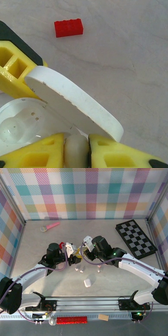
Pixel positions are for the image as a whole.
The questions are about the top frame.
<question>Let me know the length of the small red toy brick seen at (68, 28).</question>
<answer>6.5cm</answer>
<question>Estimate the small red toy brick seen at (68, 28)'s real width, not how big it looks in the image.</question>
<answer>3.6cm</answer>
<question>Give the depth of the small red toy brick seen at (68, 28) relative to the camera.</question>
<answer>38.8cm</answer>
